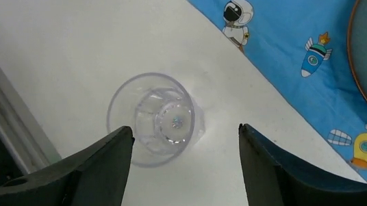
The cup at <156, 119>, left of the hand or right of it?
left
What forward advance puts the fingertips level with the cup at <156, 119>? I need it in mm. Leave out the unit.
108
